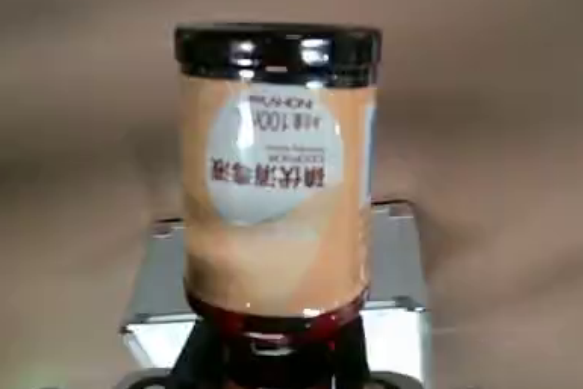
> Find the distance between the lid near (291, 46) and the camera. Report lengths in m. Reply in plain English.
I'd estimate 0.105 meters.
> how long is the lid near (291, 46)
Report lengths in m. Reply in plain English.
About 0.039 meters, I think.
